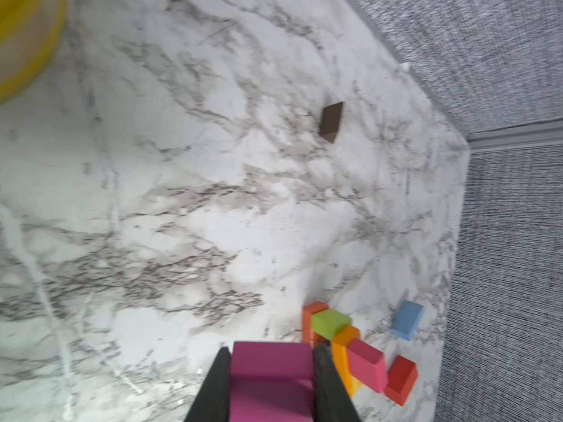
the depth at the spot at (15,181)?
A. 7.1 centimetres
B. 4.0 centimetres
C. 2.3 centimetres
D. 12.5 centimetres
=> D. 12.5 centimetres
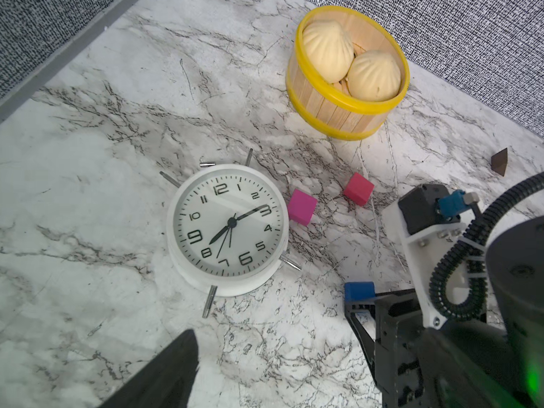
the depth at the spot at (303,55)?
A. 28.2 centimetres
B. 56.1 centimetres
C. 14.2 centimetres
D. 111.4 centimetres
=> A. 28.2 centimetres
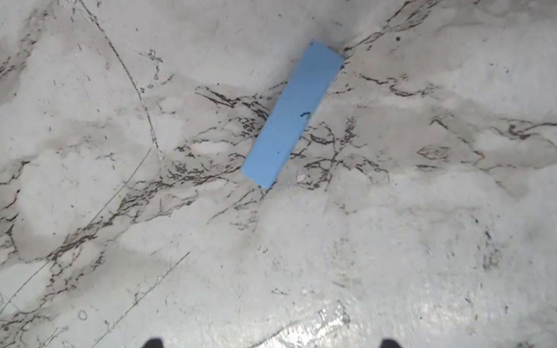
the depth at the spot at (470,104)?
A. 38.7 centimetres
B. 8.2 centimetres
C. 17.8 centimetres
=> C. 17.8 centimetres
